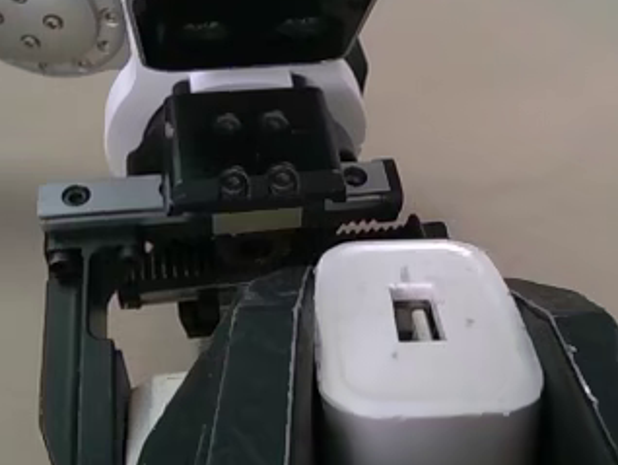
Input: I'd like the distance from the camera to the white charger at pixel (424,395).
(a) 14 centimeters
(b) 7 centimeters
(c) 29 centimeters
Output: b
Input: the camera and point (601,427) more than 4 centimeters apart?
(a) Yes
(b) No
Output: a
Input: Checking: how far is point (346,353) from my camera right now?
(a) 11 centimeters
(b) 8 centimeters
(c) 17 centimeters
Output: b
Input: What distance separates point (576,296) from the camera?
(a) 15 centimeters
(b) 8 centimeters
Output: b
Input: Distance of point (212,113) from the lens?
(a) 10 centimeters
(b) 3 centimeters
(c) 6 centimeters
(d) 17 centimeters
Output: d
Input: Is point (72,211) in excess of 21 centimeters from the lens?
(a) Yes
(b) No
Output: b
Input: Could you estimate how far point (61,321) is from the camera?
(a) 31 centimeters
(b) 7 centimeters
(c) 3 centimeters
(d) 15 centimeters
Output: d
